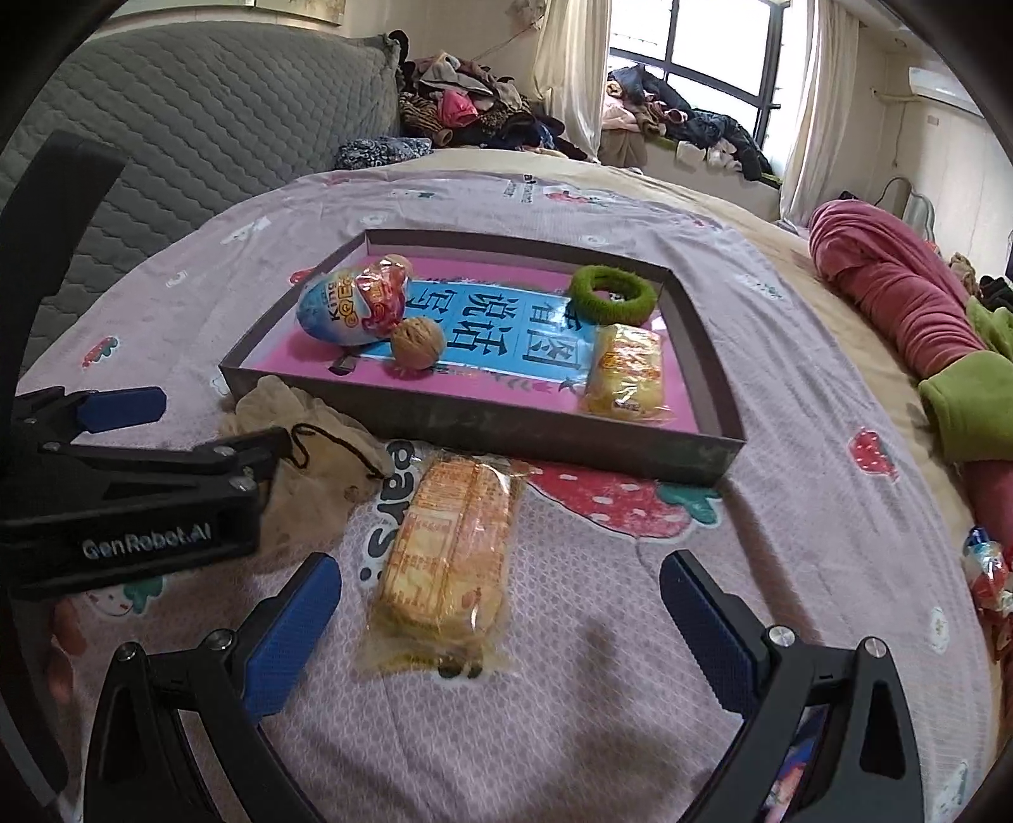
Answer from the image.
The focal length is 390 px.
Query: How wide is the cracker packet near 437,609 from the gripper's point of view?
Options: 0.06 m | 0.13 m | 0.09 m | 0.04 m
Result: 0.04 m
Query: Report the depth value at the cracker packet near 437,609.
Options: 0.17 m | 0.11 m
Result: 0.11 m
